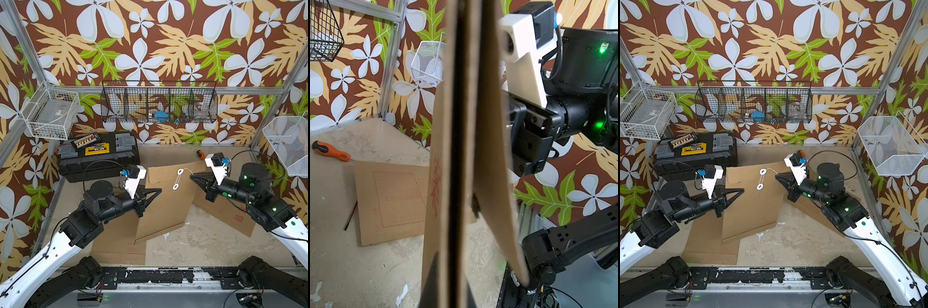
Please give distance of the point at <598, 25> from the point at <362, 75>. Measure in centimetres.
76.1 centimeters
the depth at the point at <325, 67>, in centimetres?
58.7 centimeters
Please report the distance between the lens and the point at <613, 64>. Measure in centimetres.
22.9 centimeters
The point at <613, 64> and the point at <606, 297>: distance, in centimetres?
66.0 centimeters
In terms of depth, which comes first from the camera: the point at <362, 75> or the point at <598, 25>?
The point at <598, 25>
